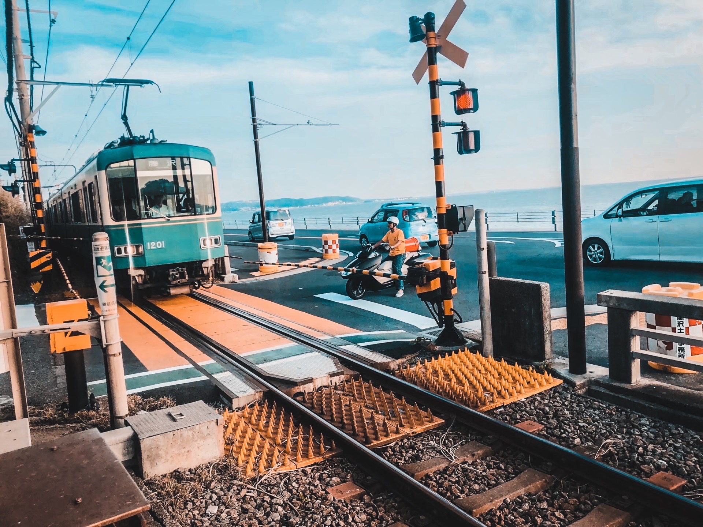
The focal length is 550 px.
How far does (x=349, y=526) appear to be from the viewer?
3.53 m

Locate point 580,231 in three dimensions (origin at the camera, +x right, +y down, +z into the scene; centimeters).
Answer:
(243, -34, 588)

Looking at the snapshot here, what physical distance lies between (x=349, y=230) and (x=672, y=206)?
28129mm

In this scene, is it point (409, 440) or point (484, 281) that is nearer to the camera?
point (409, 440)

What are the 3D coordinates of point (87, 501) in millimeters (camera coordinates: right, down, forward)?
(-1432, 1294, 3000)

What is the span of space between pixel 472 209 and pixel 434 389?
8.21 ft

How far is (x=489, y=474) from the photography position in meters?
4.08

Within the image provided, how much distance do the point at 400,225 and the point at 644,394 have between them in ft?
45.3

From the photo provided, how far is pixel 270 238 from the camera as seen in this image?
29.9m

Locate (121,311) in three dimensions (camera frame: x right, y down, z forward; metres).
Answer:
(-4.78, 0.99, 11.48)

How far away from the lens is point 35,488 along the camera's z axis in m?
3.13

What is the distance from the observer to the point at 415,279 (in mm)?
7574

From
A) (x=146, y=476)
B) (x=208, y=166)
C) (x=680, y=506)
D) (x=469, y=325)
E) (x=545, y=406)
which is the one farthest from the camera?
(x=208, y=166)

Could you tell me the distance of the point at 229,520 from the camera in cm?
367

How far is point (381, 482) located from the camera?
4.08 meters

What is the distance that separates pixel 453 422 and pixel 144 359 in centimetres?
458

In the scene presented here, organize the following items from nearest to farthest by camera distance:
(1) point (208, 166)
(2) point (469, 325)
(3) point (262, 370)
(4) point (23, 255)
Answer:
(3) point (262, 370) → (2) point (469, 325) → (1) point (208, 166) → (4) point (23, 255)

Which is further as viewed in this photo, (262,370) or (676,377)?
(262,370)

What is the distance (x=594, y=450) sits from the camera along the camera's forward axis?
4.29m

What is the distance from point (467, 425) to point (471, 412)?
125 mm

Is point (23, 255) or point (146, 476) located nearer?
point (146, 476)

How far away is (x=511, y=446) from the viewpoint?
446 centimetres

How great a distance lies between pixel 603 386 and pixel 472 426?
1.51 metres
